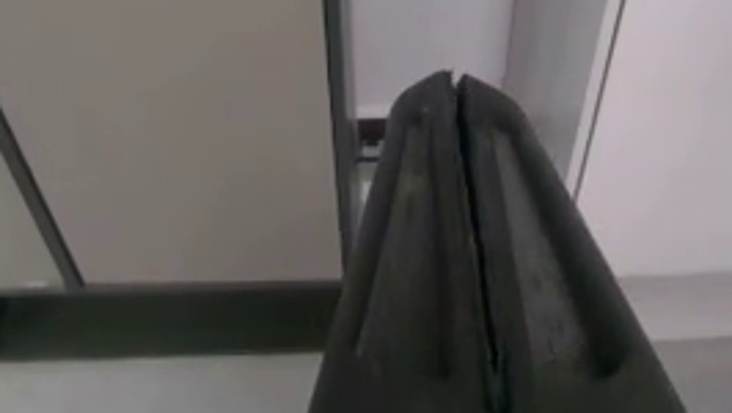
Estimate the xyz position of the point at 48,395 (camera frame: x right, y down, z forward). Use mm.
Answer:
(-300, 177, 867)

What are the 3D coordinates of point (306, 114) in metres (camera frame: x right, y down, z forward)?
(-0.041, -0.065, 0.625)

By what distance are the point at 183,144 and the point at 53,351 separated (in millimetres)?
339

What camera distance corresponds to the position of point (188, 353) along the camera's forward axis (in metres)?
0.886

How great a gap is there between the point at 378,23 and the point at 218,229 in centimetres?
29.3

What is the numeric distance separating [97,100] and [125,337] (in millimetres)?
342

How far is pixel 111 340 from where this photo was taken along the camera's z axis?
881 millimetres

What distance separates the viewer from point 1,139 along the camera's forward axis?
0.634 meters

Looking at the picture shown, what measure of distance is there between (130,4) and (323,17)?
4.65 inches

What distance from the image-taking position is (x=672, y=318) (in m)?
0.886

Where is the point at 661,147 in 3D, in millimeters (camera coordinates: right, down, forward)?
(220, -44, 661)

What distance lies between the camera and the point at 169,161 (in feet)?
2.158

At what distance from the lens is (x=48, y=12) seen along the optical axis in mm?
549

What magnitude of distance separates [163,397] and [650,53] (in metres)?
0.548

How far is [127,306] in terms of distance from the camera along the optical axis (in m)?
0.897

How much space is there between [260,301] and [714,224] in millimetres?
430

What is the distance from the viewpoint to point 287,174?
674 mm

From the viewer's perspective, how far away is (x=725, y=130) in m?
0.646
